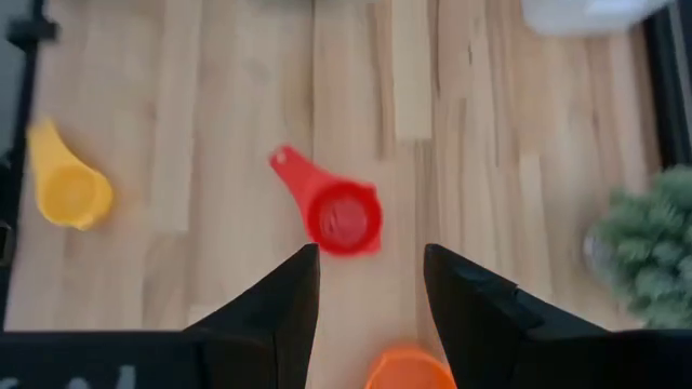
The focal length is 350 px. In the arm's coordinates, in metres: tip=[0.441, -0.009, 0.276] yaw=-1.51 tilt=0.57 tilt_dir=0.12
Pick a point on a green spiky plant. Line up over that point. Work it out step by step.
Green spiky plant: pixel (642, 230)
Spot straight below the gripper: (362, 268)
Offset right in the picture ≈ 0.232 m
Offset up in the picture ≈ 0.029 m
Picture right, in the arm's axes = (cos(yaw), sin(yaw)) = (cos(-1.51), sin(-1.51)) = (0.061, -0.998)
Picture up, in the arm's axes = (-sin(yaw), cos(yaw)) = (0.998, 0.061)
Move = offset right · picture right + offset up · picture up = 0.232 · (0.061, -0.998) + 0.029 · (0.998, 0.061) = (0.043, -0.230) m
New position = tip + move = (0.441, -0.009) + (0.043, -0.230) = (0.484, -0.239) m
Distance to move = √(0.043² + (-0.230)²) = 0.234 m
Lined up already (within 0.02 m)? 0.234 ≥ 0.02, so no
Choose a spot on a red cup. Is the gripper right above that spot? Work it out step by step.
Red cup: pixel (337, 201)
Spot straight below the gripper: (362, 268)
Offset right in the picture ≈ -0.025 m
Offset up in the picture ≈ 0.070 m
Picture right, in the arm's axes = (cos(yaw), sin(yaw)) = (cos(-1.51), sin(-1.51)) = (0.061, -0.998)
Picture up, in the arm's axes = (-sin(yaw), cos(yaw)) = (0.998, 0.061)
Move = offset right · picture right + offset up · picture up = -0.025 · (0.061, -0.998) + 0.070 · (0.998, 0.061) = (0.068, 0.029) m
New position = tip + move = (0.441, -0.009) + (0.068, 0.029) = (0.509, 0.020) m
Distance to move = √(0.068² + 0.029²) = 0.074 m
Lined up (within 0.02 m)? 0.074 ≥ 0.02, so no
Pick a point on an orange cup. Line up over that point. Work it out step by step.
Orange cup: pixel (407, 369)
Spot straight below the gripper: (362, 268)
Offset right in the picture ≈ 0.045 m
Offset up in the picture ≈ -0.101 m
Picture right, in the arm's axes = (cos(yaw), sin(yaw)) = (cos(-1.51), sin(-1.51)) = (0.061, -0.998)
Picture up, in the arm's axes = (-sin(yaw), cos(yaw)) = (0.998, 0.061)
Move = offset right · picture right + offset up · picture up = 0.045 · (0.061, -0.998) + (-0.101) · (0.998, 0.061) = (-0.098, -0.051) m
New position = tip + move = (0.441, -0.009) + (-0.098, -0.051) = (0.343, -0.060) m
Distance to move = √((-0.098)² + (-0.051)²) = 0.110 m
Lined up already (within 0.02 m)? 0.110 ≥ 0.02, so no
